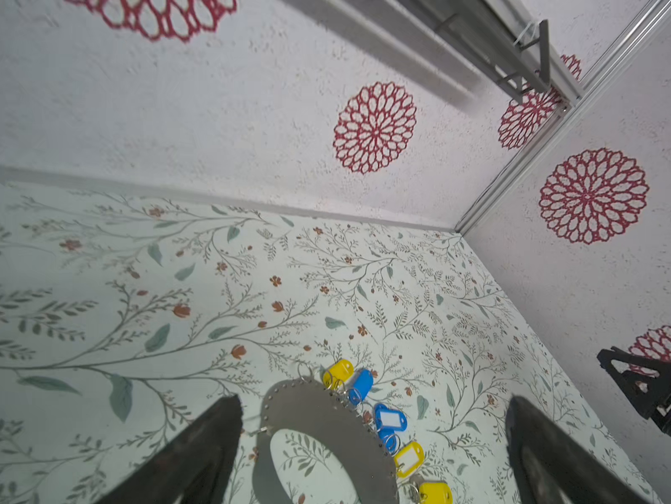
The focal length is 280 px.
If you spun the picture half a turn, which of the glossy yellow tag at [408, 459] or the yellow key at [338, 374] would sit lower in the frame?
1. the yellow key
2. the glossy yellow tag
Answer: 1.
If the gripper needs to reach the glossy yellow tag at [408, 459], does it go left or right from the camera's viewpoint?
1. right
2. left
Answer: 1.
